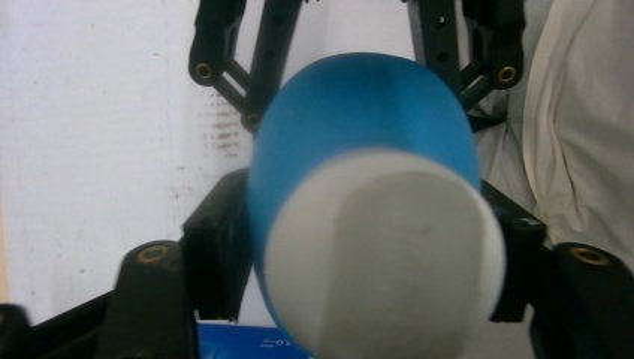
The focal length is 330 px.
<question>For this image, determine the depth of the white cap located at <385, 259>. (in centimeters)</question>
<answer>It's roughly 7 centimeters from the lens.</answer>
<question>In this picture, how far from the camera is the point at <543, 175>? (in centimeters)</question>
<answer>I'd estimate 43 centimeters.</answer>
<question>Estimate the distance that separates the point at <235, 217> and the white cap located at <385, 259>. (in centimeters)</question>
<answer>That's roughly 4 centimeters.</answer>
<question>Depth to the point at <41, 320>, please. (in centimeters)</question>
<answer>The camera is 39 centimeters from the point at <41, 320>.</answer>
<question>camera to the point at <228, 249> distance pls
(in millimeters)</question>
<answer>The camera is 76 millimeters from the point at <228, 249>.</answer>
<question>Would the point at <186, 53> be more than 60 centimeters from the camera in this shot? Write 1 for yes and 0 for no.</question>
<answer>0</answer>
